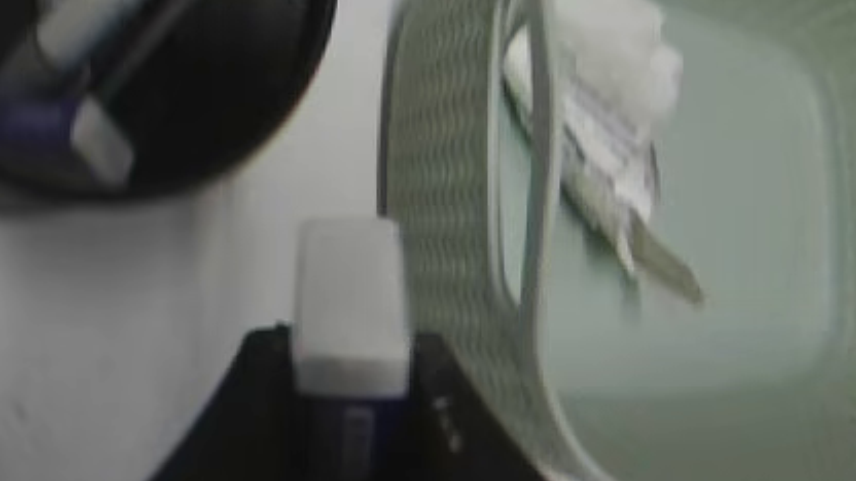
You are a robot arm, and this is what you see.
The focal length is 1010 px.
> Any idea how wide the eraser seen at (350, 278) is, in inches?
0.5 inches
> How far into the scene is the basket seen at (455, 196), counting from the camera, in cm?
22.6 centimeters
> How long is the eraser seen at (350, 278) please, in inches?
0.8 inches
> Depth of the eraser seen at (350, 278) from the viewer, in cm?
10.6 centimeters
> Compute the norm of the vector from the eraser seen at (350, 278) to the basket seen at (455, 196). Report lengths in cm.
12.2 centimeters
